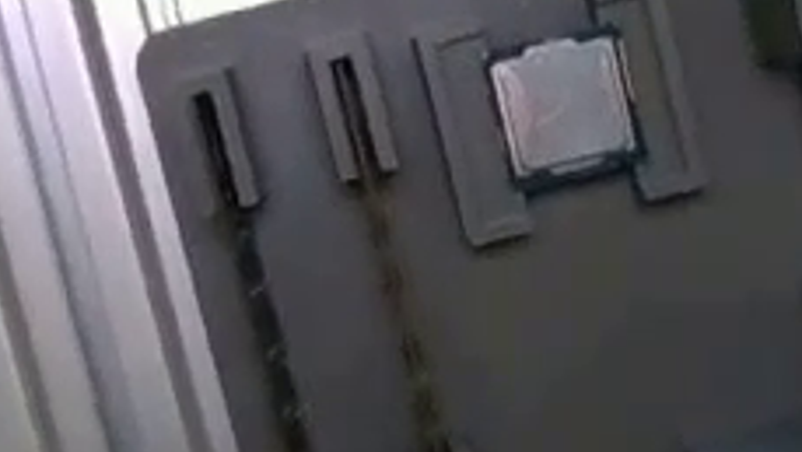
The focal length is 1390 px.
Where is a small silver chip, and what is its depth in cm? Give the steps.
Pixel: (562, 92)
Opposite edges: (550, 44), (581, 173)
Size in the image = √((581 - 550)² + (173 - 44)²) = 133 px
Actual size ≈ 3.4 cm
Distance from the camera = focal length · actual size / size in the image = 1390 · 3.4 / 133 = 35.5 cm
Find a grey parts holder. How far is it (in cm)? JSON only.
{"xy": [499, 194], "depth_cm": 36.1}
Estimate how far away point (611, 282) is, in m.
0.37
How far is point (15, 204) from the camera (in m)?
0.37
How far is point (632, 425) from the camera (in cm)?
37.4
